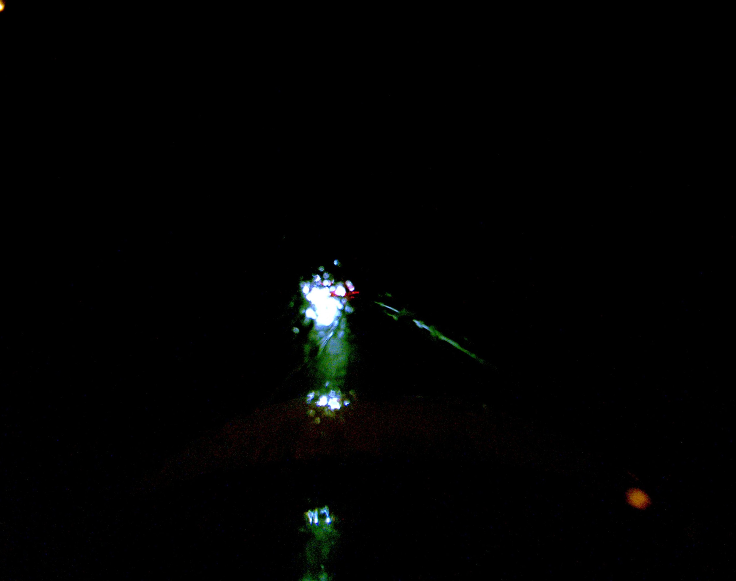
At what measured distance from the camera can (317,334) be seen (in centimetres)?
1021

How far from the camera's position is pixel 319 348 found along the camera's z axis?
771cm

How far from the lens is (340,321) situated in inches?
550

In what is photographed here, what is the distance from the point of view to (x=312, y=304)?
3272cm

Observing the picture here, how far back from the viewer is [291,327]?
39.8ft

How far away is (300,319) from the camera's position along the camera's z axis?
49.8 ft

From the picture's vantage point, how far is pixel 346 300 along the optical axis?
4966 centimetres

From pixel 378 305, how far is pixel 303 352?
69.5 feet

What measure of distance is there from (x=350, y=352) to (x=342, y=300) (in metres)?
42.8

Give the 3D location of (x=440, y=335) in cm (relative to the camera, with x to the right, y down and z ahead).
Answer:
(220, 151, 899)

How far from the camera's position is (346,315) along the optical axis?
58.5 feet

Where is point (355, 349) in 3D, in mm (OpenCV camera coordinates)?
(-486, 1623, 7499)

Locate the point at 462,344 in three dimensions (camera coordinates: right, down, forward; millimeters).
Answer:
(2396, 1465, 7341)

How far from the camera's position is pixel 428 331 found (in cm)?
1026
